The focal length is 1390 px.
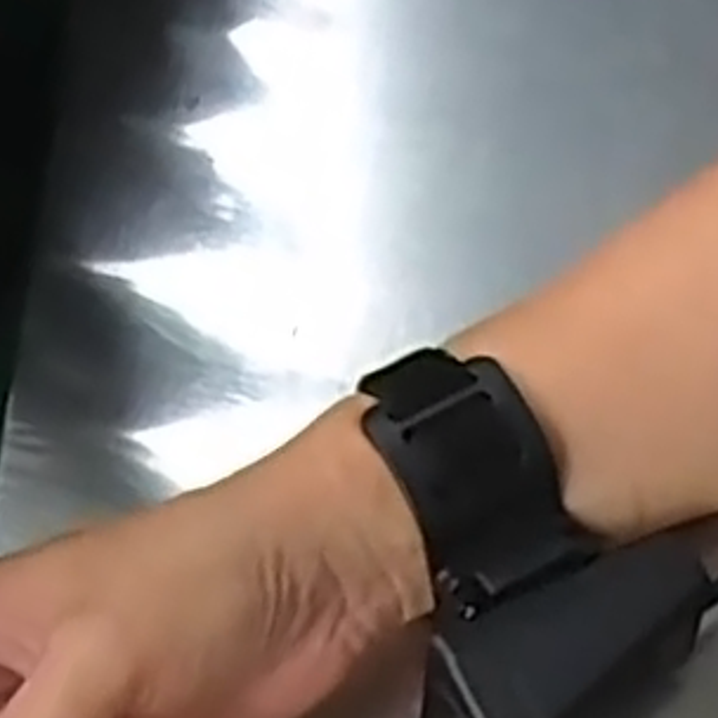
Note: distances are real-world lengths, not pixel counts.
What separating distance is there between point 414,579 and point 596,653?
0.045 metres

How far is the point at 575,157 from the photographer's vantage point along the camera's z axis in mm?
435

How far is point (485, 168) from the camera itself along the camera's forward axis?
44.3 centimetres

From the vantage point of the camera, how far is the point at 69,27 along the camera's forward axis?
1.590ft

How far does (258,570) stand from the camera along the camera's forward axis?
0.299m

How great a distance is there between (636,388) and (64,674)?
144 millimetres

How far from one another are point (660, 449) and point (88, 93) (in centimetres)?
24.6

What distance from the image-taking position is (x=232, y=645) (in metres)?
0.296

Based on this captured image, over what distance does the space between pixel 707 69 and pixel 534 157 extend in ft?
0.201

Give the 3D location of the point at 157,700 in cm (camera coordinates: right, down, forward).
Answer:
(-4.0, 6.8, 28.7)

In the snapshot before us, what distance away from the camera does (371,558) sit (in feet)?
1.050

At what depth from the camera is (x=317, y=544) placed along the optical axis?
0.313 m

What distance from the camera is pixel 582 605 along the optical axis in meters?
0.321

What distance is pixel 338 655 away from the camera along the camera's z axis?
0.326m

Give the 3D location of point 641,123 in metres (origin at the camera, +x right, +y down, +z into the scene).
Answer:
(0.089, -0.074, 0.431)

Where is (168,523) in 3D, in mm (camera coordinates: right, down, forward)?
(-39, 34, 296)

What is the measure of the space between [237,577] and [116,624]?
2.8 centimetres

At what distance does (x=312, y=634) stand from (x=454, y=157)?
183mm
